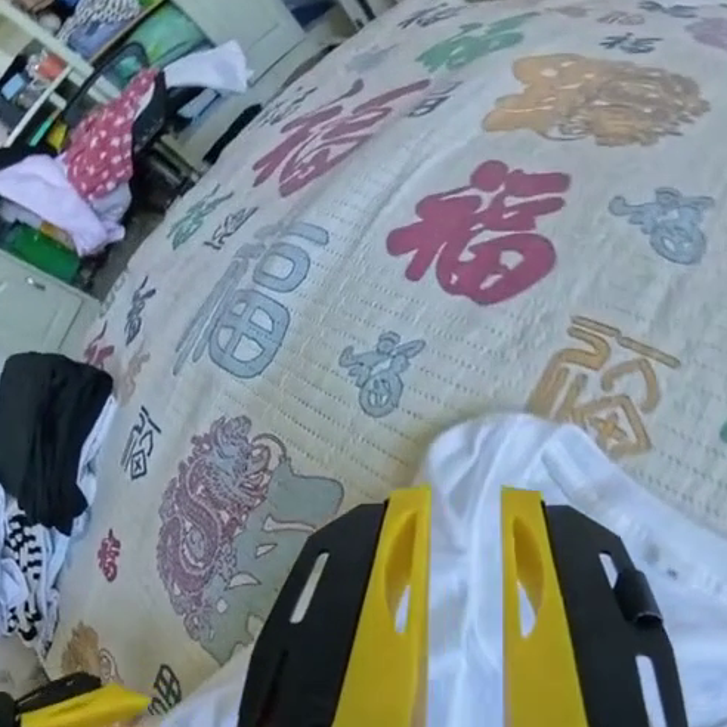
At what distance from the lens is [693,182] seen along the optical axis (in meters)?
0.19

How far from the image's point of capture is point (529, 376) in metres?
0.18

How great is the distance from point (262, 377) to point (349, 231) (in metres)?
0.11

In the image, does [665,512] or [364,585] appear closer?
[364,585]

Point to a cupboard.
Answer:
(24,77)

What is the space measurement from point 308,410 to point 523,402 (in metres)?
0.12

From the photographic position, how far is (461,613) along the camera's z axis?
14.5 cm

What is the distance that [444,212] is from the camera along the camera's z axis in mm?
264

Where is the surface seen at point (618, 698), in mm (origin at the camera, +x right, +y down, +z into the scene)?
(39, 51, 41)

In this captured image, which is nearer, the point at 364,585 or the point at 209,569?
the point at 364,585

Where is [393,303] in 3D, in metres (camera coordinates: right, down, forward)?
(0.017, -0.035, 0.248)

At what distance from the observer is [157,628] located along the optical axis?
0.25 m

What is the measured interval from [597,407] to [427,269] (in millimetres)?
129

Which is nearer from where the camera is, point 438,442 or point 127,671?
point 438,442

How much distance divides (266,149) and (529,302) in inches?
15.99

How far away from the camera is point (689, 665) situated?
0.09 metres

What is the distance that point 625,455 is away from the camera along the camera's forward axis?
0.474 feet

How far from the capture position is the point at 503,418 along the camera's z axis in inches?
7.01
